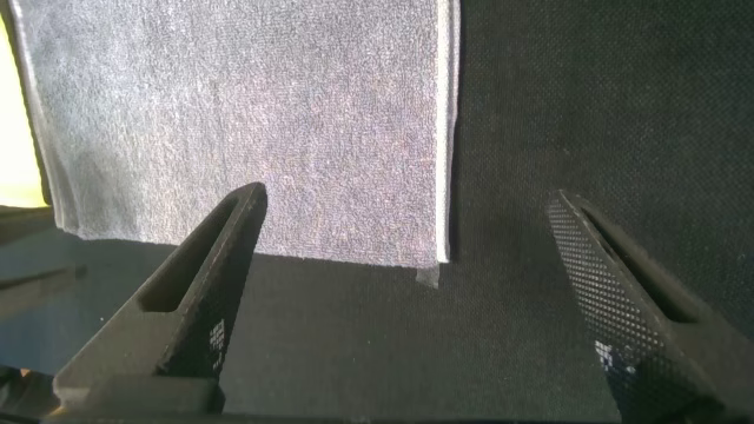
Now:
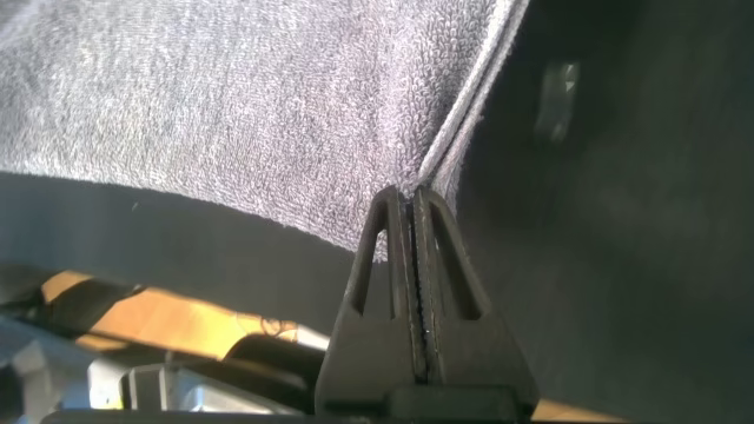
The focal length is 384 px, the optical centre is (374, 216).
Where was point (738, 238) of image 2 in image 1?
[571, 370]
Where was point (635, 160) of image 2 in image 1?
[490, 308]
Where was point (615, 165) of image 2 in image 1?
[477, 311]
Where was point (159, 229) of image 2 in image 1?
hidden
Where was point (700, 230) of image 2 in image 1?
[544, 363]
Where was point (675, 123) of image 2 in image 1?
[513, 283]
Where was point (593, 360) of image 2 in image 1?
out of view
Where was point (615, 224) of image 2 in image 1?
[484, 355]
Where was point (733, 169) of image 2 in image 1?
[557, 319]
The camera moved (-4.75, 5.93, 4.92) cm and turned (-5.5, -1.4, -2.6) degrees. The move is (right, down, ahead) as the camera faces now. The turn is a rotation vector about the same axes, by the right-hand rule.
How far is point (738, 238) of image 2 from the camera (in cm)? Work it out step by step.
Match in image 1: (571, 370)
Lens distortion: small
Without the rotation = (571, 370) rotated by (5.5, 1.4, 2.6) degrees = (570, 339)
Parallax in x = 570 - 738 = -168 px
Pixels from centre = 570 - 374 = 196 px
Depth = (focal length * move right - pixels from centre * move ahead) / parallax = (384 * (-4.75) - 196 * 4.92) / (-168) = (-1824 - 964.32) / (-168) = -2788.32 / (-168) = 16.6 cm
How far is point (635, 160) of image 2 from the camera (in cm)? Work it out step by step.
Match in image 1: (490, 308)
Lens distortion: small
Without the rotation = (490, 308) rotated by (5.5, 1.4, 2.6) degrees = (495, 276)
Parallax in x = 495 - 635 = -140 px
Pixels from centre = 495 - 374 = 121 px
Depth = (focal length * move right - pixels from centre * move ahead) / parallax = (384 * (-4.75) - 121 * 4.92) / (-140) = (-1824 - 595.32) / (-140) = -2419.32 / (-140) = 17.3 cm
